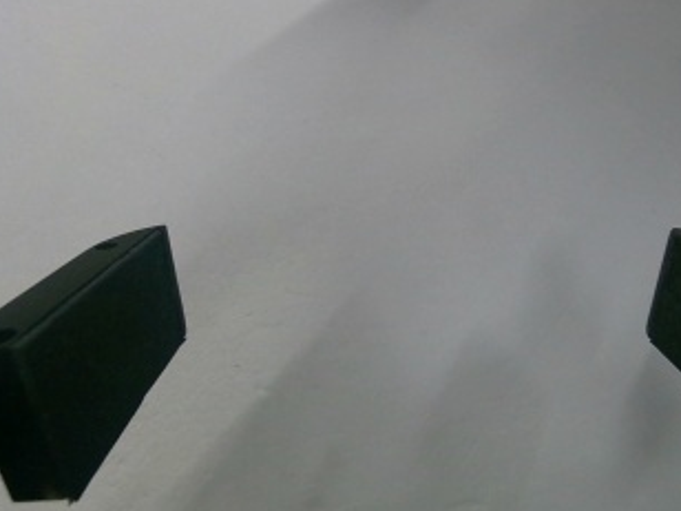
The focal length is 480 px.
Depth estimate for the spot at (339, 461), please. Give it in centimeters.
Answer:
Approx. 11.6 cm.
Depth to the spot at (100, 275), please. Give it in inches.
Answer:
Approx. 3.0 in.
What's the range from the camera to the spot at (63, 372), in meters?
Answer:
Approx. 0.066 m.
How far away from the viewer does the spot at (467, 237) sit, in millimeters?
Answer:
Approx. 142 mm.
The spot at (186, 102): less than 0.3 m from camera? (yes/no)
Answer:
Yes.
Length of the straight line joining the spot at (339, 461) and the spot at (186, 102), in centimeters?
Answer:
Approx. 14.5 cm.
